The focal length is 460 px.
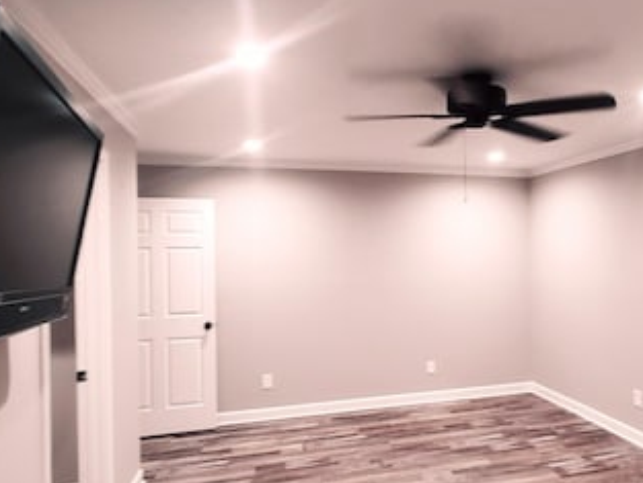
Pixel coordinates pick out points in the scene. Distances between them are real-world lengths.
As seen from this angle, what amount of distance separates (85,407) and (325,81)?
209 centimetres

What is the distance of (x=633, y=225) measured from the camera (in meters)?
3.38

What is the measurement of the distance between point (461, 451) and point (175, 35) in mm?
3243

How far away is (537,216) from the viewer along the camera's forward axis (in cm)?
463

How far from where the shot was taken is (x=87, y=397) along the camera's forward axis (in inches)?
103

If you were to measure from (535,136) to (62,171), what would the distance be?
2.14 metres

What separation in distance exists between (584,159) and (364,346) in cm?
273

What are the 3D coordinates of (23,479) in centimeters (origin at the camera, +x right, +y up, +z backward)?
(-100, -83, -180)

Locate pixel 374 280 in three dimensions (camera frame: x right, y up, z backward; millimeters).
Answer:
(576, -391, -4555)

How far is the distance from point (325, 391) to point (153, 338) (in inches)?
62.9

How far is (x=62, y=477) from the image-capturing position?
3348 millimetres

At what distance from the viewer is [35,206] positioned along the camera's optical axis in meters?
1.26

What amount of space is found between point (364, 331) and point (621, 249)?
8.02 ft

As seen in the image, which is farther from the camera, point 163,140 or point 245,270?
point 245,270

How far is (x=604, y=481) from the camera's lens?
9.03ft

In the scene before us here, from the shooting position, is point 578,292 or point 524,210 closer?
point 578,292

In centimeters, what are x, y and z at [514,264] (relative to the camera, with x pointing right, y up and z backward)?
(212, -25, -473)

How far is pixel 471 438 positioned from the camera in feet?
11.8

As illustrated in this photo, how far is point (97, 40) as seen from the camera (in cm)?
212

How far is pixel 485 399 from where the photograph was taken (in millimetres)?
4550
